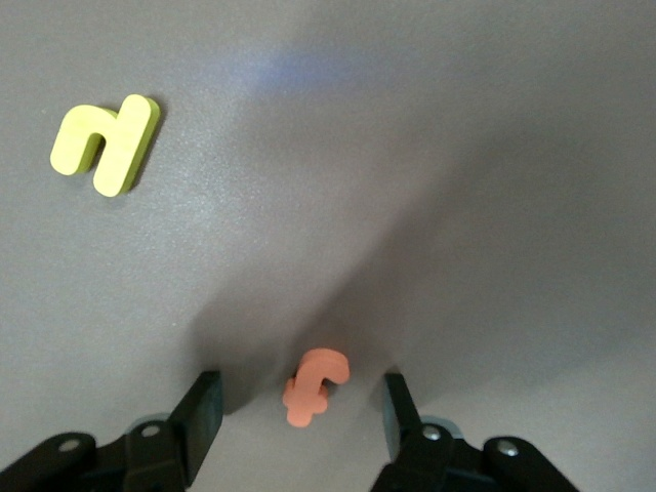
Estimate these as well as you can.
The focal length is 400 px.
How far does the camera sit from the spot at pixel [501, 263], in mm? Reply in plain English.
In this image, the depth of the spot at pixel [501, 263] is roughly 137 millimeters.

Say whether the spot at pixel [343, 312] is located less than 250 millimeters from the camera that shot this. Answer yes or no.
yes

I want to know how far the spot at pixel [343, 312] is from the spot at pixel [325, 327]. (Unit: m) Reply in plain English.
The segment joining the spot at pixel [343, 312] and the spot at pixel [325, 327] has a length of 0.009 meters.

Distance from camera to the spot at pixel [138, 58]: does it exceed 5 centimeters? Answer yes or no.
yes

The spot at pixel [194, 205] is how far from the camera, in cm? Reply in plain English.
Looking through the camera, the spot at pixel [194, 205] is about 13.5 centimeters away.

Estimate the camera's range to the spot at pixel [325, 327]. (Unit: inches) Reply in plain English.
The spot at pixel [325, 327] has a depth from the camera of 5.7 inches.

